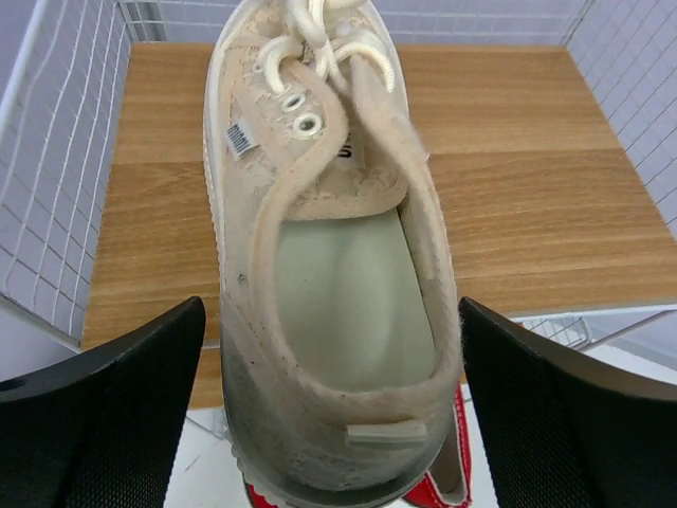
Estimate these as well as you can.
### If you pan a magnifier upward starting at the photo's bottom edge, which of the red shoe located at (439, 492) or the cream-beige shoe located at (328, 265) does it pass over first?
The red shoe.

### Moving the cream-beige shoe located at (328, 265) and the red shoe located at (439, 492) only sideways so that one eclipses the other as seen from the camera, which gets eclipsed, the cream-beige shoe located at (328, 265) or the red shoe located at (439, 492)?
The red shoe.

### Is it false or true that the cream-beige shoe located at (328, 265) lies on the side of the red shoe located at (439, 492) opposite the left?
False.

### Suppose the robot is aiming for the red shoe located at (439, 492) but is positioned above the cream-beige shoe located at (328, 265) by mistake. To fix this, should it move right or left?
Right.

### If a sonar at the camera pinged, whose echo would come back first, the red shoe located at (439, 492) or the cream-beige shoe located at (328, 265)?
The cream-beige shoe.

